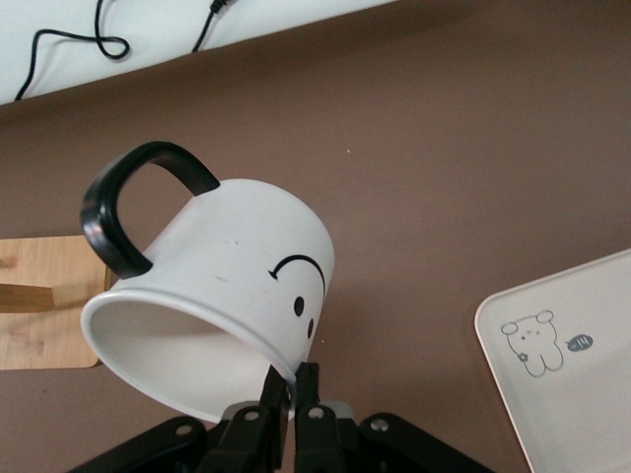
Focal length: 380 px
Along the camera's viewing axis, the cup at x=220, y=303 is 0.128m out.
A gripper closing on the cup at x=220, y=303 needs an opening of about 0.090m.
